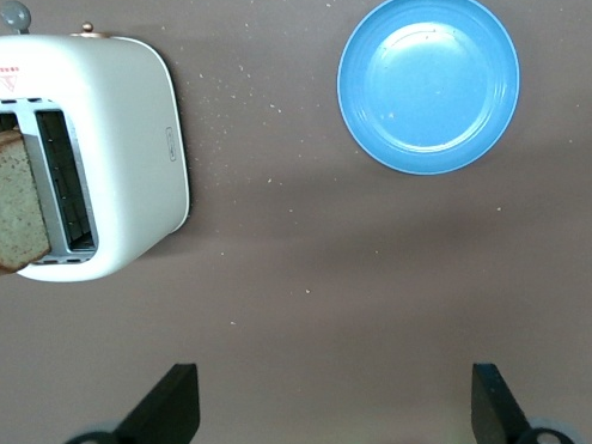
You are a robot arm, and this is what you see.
Input: If this image were split down the middle into two tiles, which tile would hold the toaster, left or right?
Output: Left.
Input: Suppose someone pokes the blue plate at (429, 66) so it slides left in the picture; does it go toward the centre or away from the centre of the frame?
Output: Toward the centre.
Input: If this picture were projected onto a screen, which side would the toaster be on for the audience in front: left or right?
Output: Left.
